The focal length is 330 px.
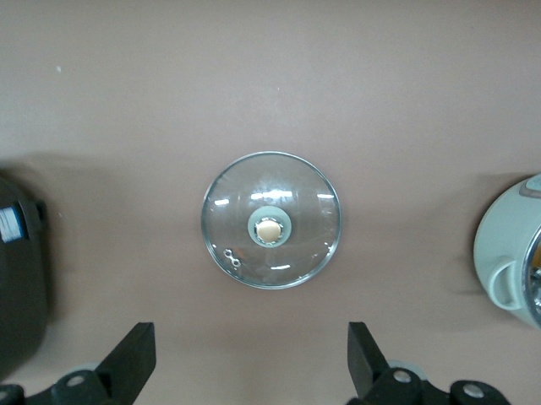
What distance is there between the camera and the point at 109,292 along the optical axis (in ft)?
1.952

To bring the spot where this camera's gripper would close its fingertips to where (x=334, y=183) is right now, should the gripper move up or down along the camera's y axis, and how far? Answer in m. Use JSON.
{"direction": "up", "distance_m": 0.100}

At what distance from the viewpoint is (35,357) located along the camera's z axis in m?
0.624

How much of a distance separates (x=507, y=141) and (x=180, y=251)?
22.65 inches

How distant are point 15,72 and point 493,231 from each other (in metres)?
0.802

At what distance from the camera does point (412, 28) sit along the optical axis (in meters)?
0.500

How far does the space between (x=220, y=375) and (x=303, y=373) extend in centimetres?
15.7

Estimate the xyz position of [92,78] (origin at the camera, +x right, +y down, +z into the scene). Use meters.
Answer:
(-0.294, -0.209, 0.529)

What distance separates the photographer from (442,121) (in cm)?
52.3

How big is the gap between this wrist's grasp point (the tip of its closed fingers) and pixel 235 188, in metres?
0.404

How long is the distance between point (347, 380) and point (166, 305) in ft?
1.194

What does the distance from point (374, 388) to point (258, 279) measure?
48.3 cm

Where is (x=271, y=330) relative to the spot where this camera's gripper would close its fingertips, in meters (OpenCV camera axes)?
(0.008, 0.165, 0.433)

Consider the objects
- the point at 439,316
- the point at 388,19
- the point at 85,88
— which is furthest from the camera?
the point at 439,316

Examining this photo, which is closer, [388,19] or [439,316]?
[388,19]

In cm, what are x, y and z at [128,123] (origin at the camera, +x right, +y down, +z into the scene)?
(-23.9, -13.7, 54.0)

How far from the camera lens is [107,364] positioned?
115mm

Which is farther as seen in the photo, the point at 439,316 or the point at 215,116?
the point at 439,316

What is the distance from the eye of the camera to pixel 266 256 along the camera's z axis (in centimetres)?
57.3

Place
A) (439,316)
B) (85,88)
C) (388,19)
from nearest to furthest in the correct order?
(388,19) < (85,88) < (439,316)

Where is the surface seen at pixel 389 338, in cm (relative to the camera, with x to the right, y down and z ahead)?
(21.1, 24.2, 59.2)

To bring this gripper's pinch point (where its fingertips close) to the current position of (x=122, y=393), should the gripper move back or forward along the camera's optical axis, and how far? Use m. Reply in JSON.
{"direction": "back", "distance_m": 0.044}

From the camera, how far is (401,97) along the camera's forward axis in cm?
51.8

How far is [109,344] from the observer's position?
61.4 centimetres

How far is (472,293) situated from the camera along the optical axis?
1.877ft

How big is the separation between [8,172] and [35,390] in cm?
42.6

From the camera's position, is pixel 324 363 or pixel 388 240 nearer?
pixel 388 240
